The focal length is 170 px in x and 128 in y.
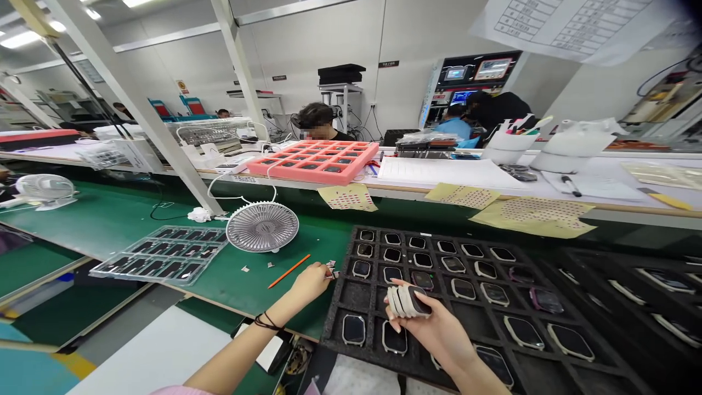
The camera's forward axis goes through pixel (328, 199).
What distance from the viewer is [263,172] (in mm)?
504

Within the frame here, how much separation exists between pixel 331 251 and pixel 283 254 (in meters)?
0.14

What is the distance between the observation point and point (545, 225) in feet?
1.22

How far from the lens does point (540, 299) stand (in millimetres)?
342

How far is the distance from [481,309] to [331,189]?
44.4 cm

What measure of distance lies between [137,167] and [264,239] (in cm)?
52.8

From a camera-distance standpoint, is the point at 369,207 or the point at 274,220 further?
the point at 369,207

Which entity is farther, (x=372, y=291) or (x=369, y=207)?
(x=369, y=207)

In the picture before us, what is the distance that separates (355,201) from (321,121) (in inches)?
31.07

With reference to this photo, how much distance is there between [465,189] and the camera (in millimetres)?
361

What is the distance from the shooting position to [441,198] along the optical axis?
1.294 ft

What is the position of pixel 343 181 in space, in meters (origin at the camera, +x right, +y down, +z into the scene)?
(0.034, -0.055, 0.407)

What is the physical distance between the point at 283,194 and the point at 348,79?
2.13 metres

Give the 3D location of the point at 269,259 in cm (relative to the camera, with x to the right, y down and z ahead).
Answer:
(-16.9, 22.9, 49.7)

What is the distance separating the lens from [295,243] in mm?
550

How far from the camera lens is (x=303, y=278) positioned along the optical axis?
0.36m

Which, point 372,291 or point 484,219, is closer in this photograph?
point 372,291

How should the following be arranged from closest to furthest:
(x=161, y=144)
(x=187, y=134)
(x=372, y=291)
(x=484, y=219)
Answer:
(x=372, y=291), (x=484, y=219), (x=161, y=144), (x=187, y=134)

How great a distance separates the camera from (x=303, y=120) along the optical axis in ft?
3.41

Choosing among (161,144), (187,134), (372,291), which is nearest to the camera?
(372,291)

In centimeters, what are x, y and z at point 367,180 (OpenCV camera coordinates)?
(9.7, -6.2, 43.8)

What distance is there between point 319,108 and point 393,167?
0.80 meters

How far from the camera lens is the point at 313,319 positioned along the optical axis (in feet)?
1.18
